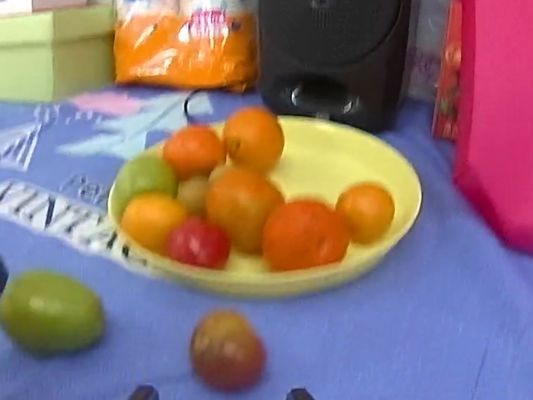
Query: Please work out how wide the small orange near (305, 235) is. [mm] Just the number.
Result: 44
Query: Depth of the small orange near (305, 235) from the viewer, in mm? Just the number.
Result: 257
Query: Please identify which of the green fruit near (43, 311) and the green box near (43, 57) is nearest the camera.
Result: green fruit
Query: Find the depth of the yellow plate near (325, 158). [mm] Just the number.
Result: 387
